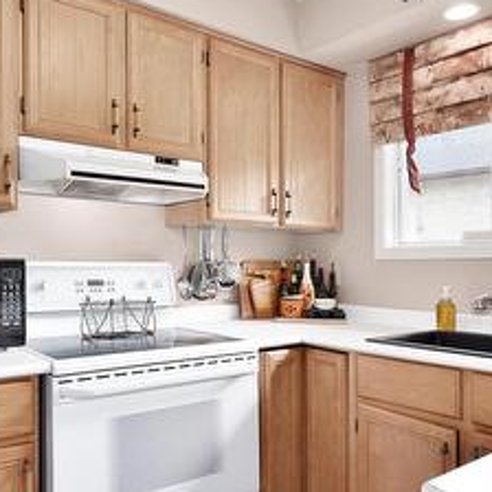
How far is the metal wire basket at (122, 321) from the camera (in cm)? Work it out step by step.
Opposite edges: (79, 320), (156, 315)
Real size ≈ 31.8 cm
Size in pixels = √((156 - 79)² + (320 - 315)²) = 77 px
Focal length ≈ 530 px
Distance from the camera = focal length × real size / size in pixels = 530 × 31.8 / 77 = 218.9 cm
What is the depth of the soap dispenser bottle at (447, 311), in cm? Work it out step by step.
Opposite edges: (446, 286), (446, 331)
Real size ≈ 19.3 cm
Size in pixels = 331 - 286 = 45 px
Distance from the camera = focal length × real size / size in pixels = 530 × 19.3 / 45 = 227.3 cm
